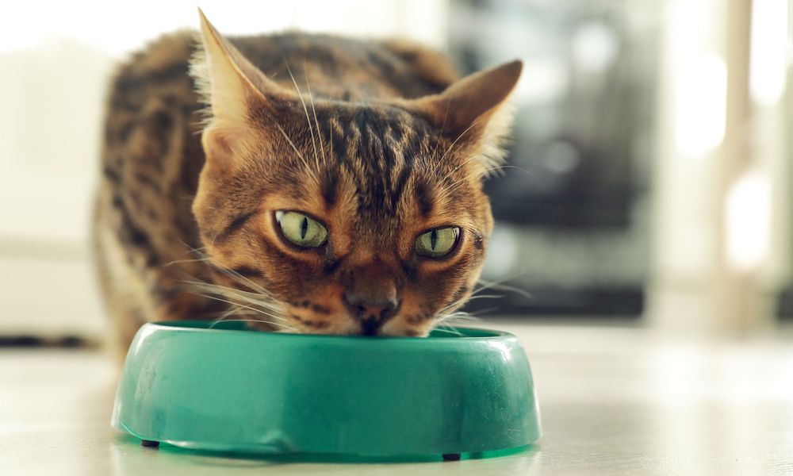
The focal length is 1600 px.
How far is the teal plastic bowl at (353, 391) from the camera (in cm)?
53.1
